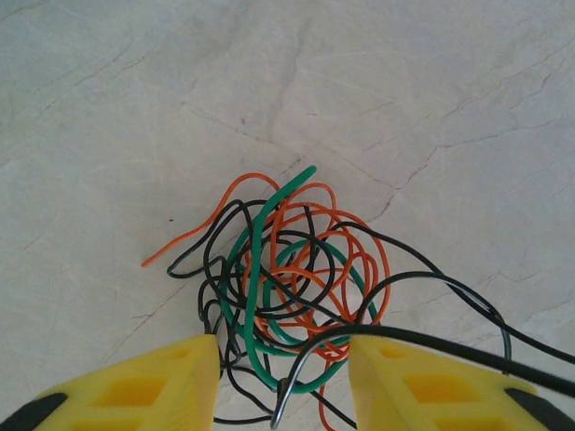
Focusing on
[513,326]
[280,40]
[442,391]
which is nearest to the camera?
[442,391]

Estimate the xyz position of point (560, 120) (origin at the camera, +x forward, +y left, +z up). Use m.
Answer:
(0.233, -0.173, 0.060)

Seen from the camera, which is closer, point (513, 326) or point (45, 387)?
point (45, 387)

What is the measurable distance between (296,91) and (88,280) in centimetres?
12.3

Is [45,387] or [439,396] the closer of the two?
[439,396]

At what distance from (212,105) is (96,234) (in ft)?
0.239

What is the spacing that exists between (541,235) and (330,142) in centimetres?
15.5

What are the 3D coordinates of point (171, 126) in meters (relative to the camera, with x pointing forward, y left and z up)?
(0.154, 0.050, 0.038)

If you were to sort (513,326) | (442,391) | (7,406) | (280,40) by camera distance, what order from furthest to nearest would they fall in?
(513,326) → (280,40) → (7,406) → (442,391)

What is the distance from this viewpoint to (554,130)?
232mm

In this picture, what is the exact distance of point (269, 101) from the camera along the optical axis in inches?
6.64

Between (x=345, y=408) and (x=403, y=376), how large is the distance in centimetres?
13.3

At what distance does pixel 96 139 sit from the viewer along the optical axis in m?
0.145

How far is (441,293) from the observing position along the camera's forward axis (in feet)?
0.669

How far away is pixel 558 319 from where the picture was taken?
23.6cm

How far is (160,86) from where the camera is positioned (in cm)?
15.2

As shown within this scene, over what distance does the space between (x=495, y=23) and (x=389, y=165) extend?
0.368ft

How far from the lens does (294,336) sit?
0.174 m

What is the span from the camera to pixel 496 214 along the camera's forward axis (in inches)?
8.53

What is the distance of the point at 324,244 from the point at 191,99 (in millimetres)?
87

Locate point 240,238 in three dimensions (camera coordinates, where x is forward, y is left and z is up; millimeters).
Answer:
(162, 21, -10)

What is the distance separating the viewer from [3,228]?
0.441ft

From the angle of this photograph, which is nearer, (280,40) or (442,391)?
(442,391)
